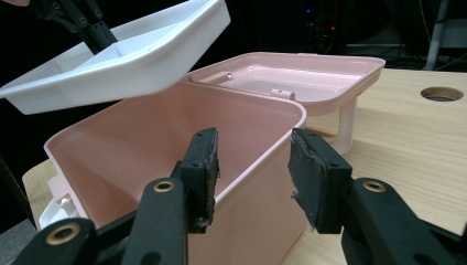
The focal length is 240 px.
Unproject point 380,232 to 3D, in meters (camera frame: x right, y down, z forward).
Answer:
(0.032, 0.022, 0.051)

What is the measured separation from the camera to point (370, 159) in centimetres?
28.8

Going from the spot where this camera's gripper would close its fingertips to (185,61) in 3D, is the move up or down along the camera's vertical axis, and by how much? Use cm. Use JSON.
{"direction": "up", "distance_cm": 6.0}

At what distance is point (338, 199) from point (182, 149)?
11.77 inches

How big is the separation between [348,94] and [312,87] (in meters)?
0.08

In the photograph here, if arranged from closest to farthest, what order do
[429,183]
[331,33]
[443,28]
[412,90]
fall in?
[429,183], [412,90], [443,28], [331,33]

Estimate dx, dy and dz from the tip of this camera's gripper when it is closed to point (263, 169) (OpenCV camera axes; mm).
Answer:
(10, 16, 32)

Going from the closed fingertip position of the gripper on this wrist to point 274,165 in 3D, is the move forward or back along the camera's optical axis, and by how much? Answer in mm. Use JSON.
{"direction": "forward", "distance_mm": 40}

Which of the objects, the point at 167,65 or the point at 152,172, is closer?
the point at 167,65

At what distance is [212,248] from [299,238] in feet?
0.42

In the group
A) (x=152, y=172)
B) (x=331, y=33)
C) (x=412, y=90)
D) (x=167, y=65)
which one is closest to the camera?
(x=167, y=65)

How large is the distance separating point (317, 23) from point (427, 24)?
65.1 cm

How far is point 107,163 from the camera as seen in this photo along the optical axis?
286 millimetres

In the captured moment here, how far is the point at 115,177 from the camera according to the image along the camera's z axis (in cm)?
29.6

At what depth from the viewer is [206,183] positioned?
0.240ft

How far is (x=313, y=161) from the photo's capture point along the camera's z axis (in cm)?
7.9

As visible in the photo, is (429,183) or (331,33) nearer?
(429,183)

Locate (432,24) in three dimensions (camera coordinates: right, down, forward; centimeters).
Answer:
(122.5, -65.9, 146.3)

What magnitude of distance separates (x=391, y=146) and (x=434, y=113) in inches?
3.82

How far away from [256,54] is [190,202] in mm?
370

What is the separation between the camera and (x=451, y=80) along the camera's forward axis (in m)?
0.39

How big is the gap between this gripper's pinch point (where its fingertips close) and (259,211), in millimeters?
64

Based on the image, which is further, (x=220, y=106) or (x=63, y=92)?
(x=220, y=106)

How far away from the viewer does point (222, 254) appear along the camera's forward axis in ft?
0.46

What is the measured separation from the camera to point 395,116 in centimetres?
34.3

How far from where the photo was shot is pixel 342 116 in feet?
0.83

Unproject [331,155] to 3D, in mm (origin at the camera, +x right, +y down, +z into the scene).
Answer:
(32, 7, 78)
